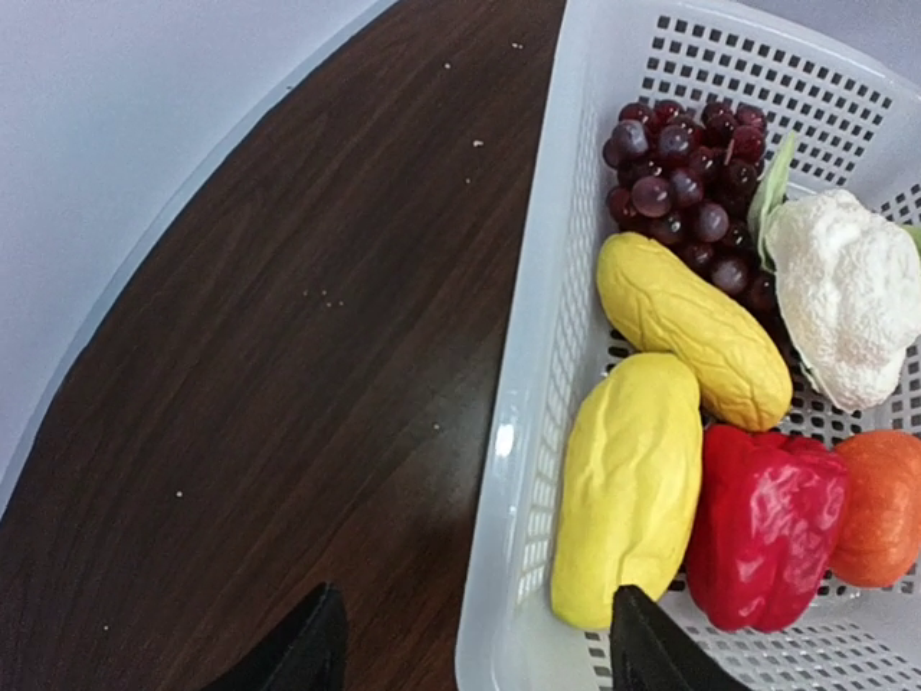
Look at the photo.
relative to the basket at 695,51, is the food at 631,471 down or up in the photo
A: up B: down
B
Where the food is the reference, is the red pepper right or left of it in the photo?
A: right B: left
A
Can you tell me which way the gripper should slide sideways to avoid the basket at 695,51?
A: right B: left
B
